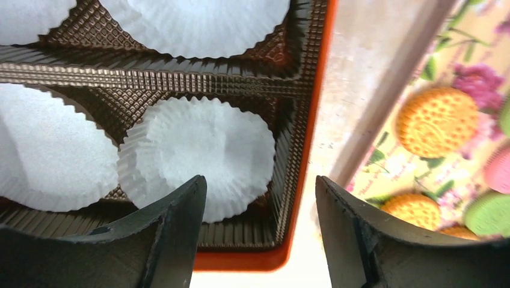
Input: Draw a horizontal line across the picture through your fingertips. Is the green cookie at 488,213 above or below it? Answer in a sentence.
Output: The green cookie at 488,213 appears below the fingertips in the picture.
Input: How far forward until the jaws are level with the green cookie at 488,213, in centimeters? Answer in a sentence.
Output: The along-axis distance from the fingertips to the green cookie at 488,213 works out to 1.0 centimeters.
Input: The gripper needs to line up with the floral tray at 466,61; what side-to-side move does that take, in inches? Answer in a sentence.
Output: For the fingers to line up with the floral tray at 466,61, the hand should shift 5.1 inches to the right.
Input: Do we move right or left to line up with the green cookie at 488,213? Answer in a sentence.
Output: Aligning the TCP with the green cookie at 488,213 requires a shift to the right.
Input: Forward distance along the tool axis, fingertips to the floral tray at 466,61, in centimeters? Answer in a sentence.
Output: The remaining forward travel before the fingers are even with the floral tray at 466,61 is 6.1 centimeters.
